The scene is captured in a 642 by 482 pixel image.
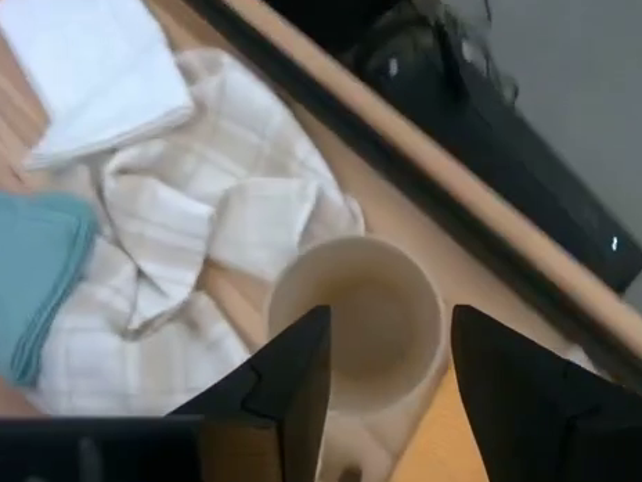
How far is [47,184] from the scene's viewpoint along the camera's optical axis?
0.340 m

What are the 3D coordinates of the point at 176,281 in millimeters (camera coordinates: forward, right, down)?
(324, -100, 29)

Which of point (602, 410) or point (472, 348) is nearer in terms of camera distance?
point (602, 410)

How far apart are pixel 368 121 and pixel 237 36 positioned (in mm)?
128

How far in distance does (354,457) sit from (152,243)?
20.3 centimetres

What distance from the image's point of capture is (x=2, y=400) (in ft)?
1.030

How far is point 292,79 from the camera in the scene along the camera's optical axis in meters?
0.337

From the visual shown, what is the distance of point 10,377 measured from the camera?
296 millimetres

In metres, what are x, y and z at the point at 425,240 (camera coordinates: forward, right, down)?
(0.310, 0.073, 0.000)

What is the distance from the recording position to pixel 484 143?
2.214 feet

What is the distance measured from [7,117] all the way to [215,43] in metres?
0.197

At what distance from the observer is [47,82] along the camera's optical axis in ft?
1.305

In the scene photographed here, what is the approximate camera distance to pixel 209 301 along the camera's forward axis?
329 mm

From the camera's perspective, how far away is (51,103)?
1.286 feet

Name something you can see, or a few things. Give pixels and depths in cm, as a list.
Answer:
- beige cup (359, 333): 22.3 cm

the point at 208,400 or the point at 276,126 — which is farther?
the point at 276,126

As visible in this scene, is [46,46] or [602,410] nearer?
[602,410]

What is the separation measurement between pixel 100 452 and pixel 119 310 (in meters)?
0.287
